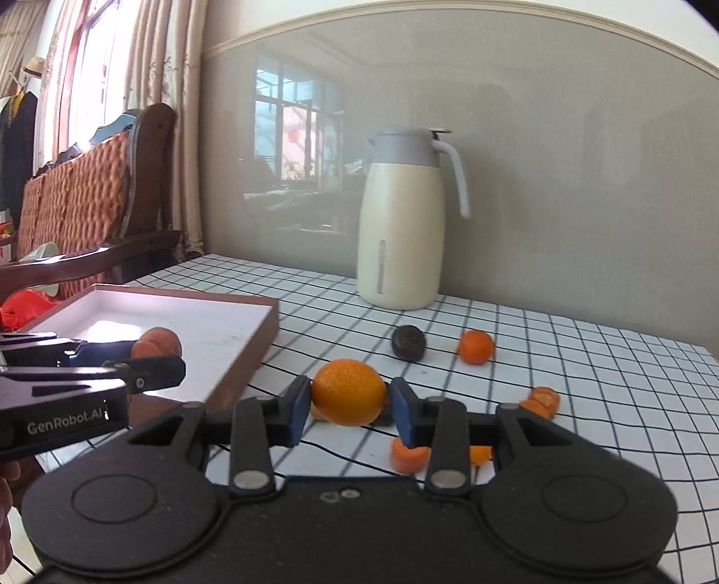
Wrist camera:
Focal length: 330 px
From the look of it, the point at (138, 272) is 674 mm from the camera.
From the look of it, the point at (342, 137) is 585 mm from the camera.
From the look of it, the point at (364, 439) is 258 mm from the camera.
From the look of it, the point at (258, 91) is 620 mm from the camera.
From the look of it, the point at (586, 415) is 267 mm from the camera.
From the look of it, the point at (456, 105) is 478 mm from the camera.
